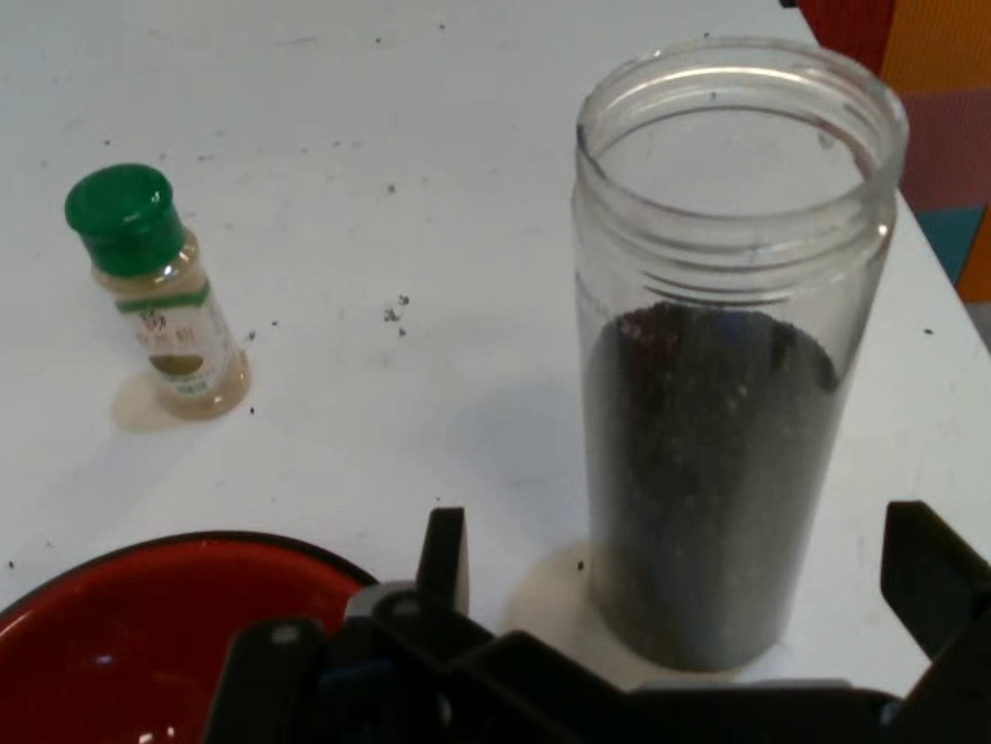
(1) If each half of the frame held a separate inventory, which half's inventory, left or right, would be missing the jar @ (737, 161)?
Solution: left
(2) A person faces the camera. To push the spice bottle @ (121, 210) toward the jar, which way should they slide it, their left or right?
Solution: left
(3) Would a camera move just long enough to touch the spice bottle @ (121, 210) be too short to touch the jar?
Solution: no
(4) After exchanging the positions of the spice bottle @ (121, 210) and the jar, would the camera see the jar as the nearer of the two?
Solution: no
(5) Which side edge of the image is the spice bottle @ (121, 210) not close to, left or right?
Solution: right
